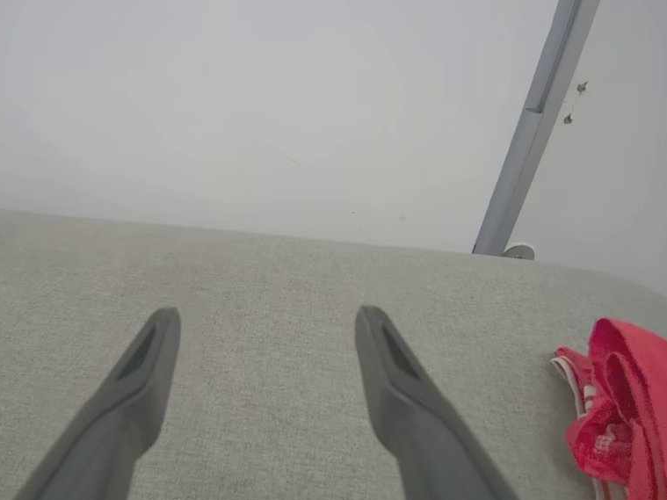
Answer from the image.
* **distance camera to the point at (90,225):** 38.6 cm
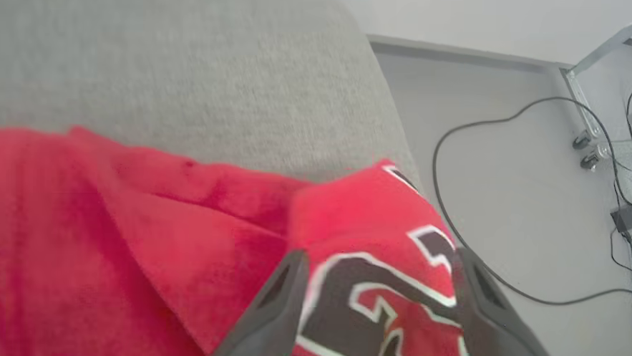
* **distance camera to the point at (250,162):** 21.2 cm
